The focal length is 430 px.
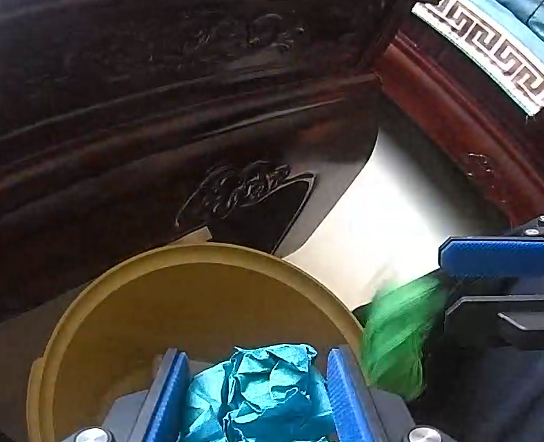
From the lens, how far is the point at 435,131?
2.611ft

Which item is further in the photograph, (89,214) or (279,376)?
(89,214)

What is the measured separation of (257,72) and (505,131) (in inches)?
23.15

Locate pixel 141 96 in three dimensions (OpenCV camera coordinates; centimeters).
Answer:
(-7.8, -7.7, 24.3)

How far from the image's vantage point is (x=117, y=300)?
321 millimetres

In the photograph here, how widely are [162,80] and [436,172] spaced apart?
2.641 feet

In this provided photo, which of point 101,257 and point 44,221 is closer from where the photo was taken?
point 44,221

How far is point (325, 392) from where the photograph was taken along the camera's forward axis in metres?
0.105

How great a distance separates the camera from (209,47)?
245mm

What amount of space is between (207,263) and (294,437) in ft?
0.907

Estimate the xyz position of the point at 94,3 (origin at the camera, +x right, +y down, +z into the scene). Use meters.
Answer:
(-0.078, -0.099, 0.161)

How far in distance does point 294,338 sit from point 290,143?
19.1cm

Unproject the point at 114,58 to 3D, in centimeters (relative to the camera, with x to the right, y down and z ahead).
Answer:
(-8.2, -8.7, 20.2)

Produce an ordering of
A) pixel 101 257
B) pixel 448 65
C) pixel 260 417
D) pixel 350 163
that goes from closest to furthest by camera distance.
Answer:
pixel 260 417
pixel 101 257
pixel 350 163
pixel 448 65

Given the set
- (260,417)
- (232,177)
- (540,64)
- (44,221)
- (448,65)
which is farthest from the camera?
(448,65)

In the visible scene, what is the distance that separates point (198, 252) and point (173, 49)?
7.32 inches

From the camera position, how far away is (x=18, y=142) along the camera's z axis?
0.652 feet

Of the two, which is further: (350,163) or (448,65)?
(448,65)

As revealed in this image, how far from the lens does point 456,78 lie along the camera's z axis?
721 mm

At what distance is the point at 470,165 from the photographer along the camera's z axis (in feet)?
2.504

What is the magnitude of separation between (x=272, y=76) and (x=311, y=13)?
0.061 meters

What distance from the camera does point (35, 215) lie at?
0.238 m

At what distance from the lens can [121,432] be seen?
7.5 cm
